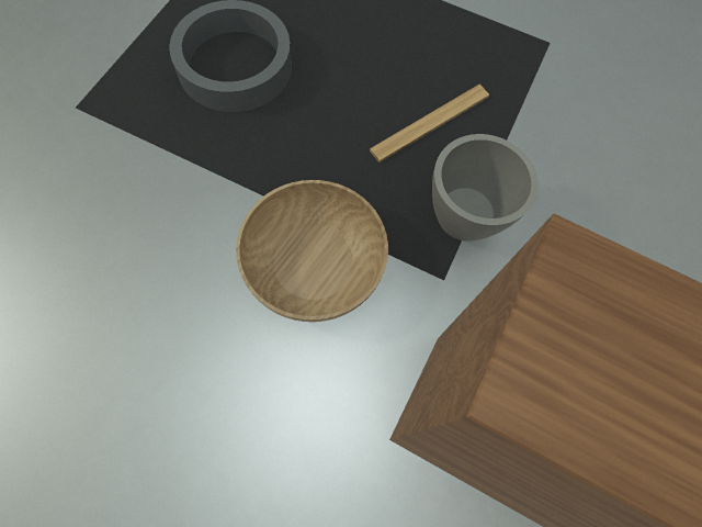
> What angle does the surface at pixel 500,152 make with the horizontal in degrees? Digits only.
85
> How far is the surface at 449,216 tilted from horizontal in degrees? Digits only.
82
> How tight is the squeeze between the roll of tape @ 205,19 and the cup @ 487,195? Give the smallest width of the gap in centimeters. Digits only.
15.0
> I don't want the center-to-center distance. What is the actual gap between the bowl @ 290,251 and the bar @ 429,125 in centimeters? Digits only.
5.3
